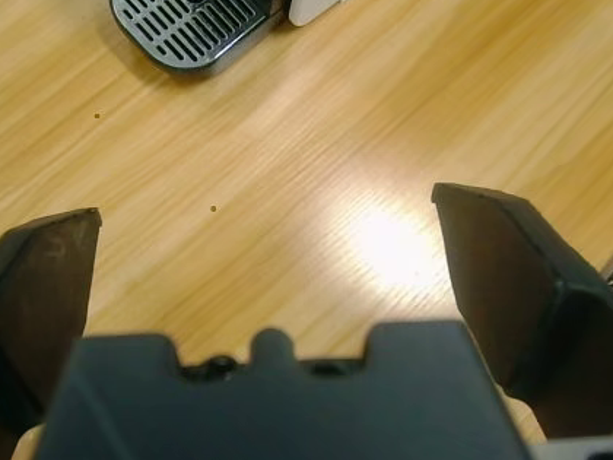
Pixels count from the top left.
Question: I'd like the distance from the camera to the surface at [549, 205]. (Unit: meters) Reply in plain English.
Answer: The camera sees the surface at [549, 205] at a depth of 0.326 meters.

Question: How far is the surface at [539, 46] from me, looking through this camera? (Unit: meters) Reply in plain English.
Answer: The estimated depth of the surface at [539, 46] from the camera is 0.342 meters.

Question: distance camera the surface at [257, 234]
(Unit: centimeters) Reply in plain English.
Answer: From the lens, the surface at [257, 234] is about 28.4 centimeters away.

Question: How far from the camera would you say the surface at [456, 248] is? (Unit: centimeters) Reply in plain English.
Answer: The distance between the lens and the surface at [456, 248] is 11.6 centimeters.

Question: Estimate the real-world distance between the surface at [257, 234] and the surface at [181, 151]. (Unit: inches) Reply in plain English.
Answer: Taking depth into account, the surface at [257, 234] and the surface at [181, 151] are 2.9 inches apart.

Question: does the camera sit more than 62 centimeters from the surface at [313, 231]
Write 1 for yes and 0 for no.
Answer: 0

